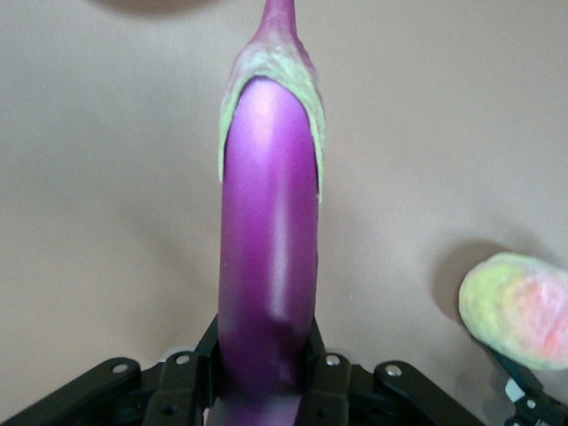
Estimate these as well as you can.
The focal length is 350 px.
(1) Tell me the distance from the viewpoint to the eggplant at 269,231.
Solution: About 0.111m
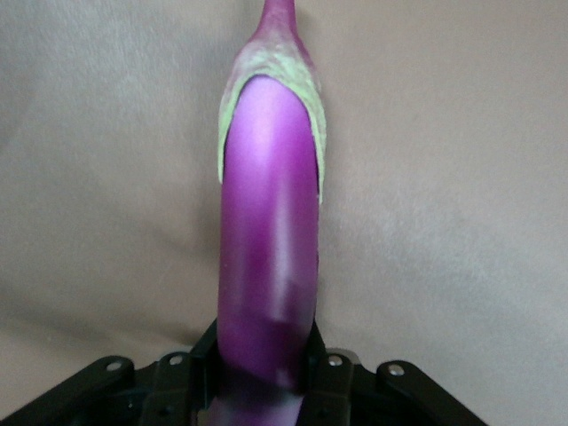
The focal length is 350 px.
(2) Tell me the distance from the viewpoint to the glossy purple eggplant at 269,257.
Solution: About 0.108m
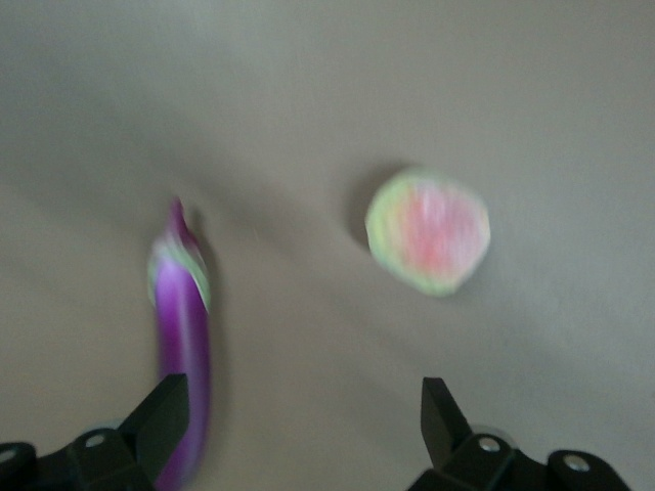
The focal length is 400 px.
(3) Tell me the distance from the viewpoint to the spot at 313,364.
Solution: About 0.313m
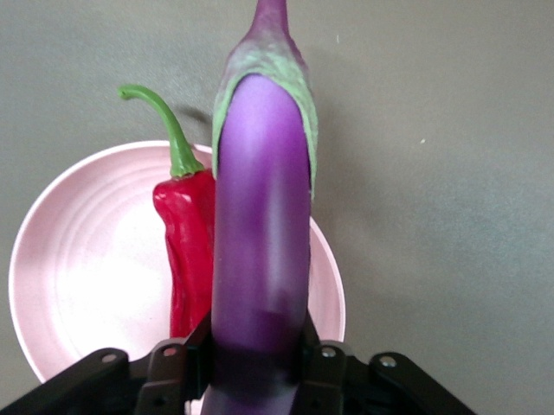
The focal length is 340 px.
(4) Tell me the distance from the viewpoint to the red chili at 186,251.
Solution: About 0.165m
